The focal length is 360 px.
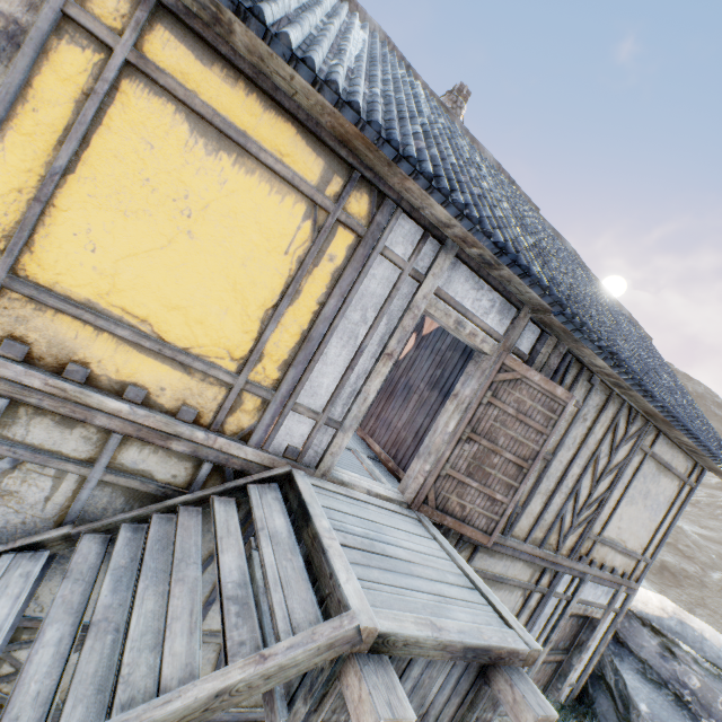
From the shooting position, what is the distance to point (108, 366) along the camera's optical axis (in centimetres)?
288

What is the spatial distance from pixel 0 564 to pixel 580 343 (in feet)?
18.8

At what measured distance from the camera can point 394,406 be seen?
264 inches

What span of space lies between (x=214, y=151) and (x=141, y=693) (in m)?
3.46

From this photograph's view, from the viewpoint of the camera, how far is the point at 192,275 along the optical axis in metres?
2.96

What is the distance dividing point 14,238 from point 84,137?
0.84 m

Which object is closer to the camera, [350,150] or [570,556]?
[350,150]

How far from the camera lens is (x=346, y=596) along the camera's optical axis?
2.18 m

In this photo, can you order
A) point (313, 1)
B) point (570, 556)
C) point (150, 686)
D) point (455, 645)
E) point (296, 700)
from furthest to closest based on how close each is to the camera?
point (570, 556)
point (313, 1)
point (455, 645)
point (296, 700)
point (150, 686)

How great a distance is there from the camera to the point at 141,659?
1967mm

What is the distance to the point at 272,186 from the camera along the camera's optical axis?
3.04 meters

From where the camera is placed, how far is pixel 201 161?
9.18 feet

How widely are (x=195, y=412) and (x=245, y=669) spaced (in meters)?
1.96

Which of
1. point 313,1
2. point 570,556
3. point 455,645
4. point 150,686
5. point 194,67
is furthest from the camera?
point 570,556

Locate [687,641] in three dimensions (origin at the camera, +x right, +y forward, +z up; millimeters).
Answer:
(7577, 8375, -6504)

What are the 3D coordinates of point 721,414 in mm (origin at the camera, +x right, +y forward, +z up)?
(79438, 79562, -11810)

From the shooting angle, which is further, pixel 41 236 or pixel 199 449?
pixel 199 449

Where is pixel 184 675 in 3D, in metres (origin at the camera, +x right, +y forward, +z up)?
(-0.92, 1.87, -1.63)

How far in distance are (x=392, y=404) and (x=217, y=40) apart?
548 centimetres

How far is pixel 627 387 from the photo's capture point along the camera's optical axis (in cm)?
491

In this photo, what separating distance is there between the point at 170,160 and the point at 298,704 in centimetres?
374

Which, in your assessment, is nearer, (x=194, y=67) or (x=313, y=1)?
(x=194, y=67)

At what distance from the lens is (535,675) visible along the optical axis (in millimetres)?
6805
